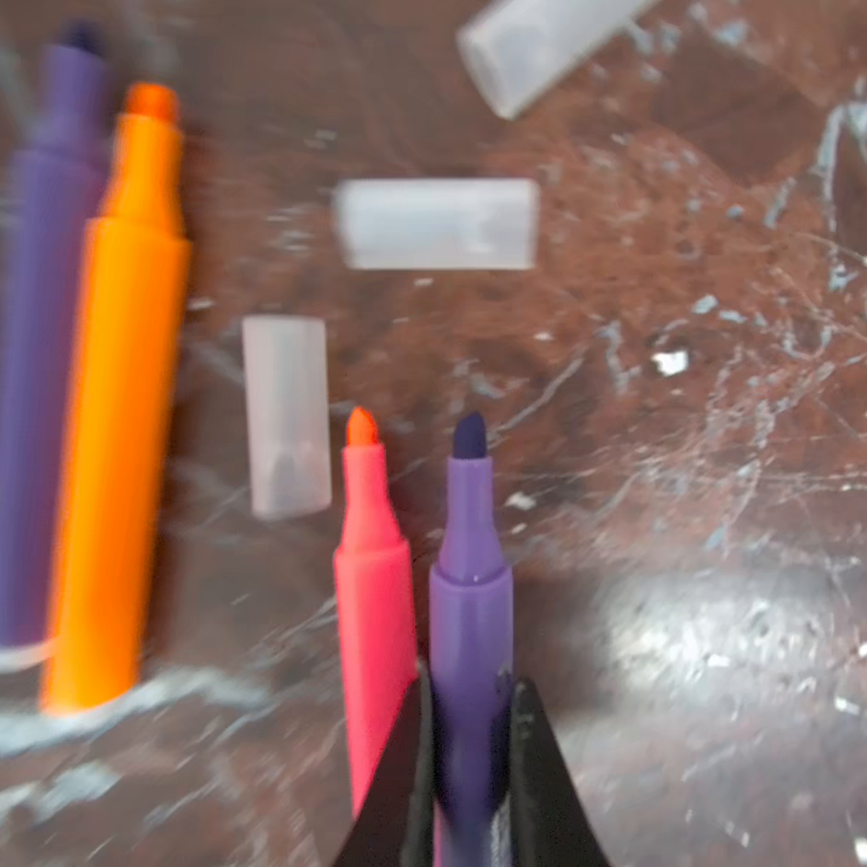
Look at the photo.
Q1. Which side of the frosted cap seen at column 282, row 341, right or left from the camera's view, is nearer to the orange pen seen at column 136, row 245 for a hand to reach in?
A1. left

Q2. If the image were flipped so that left becomes right, which side of the purple pen seen at column 469, row 579 would the frosted cap seen at column 282, row 341 be on, left or right?
A2. right

Q3. A graduated filter darkens the photo progressively toward its bottom edge. Which of the purple pen seen at column 469, row 579 or the frosted cap seen at column 282, row 341 gets darkened more?
A3. the purple pen

Q4. Which side of the purple pen seen at column 469, row 579 is the midpoint between the orange pen seen at column 136, row 245 and the purple pen seen at column 469, row 579, left or right?
A4. left

